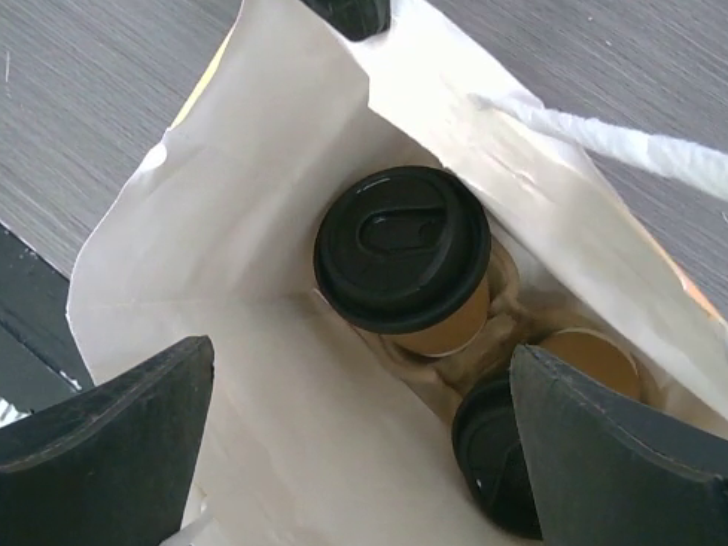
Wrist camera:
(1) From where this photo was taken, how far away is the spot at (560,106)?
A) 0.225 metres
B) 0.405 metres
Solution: B
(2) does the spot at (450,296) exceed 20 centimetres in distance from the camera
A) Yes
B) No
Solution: A
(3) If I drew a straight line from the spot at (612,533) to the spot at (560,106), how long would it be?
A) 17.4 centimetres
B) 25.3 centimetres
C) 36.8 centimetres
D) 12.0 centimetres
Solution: C
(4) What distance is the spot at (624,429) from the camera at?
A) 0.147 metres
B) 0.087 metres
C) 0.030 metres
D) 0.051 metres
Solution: B
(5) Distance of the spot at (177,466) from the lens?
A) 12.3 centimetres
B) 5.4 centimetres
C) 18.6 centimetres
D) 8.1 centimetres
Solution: A
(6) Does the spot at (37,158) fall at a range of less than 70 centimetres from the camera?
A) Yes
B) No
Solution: A
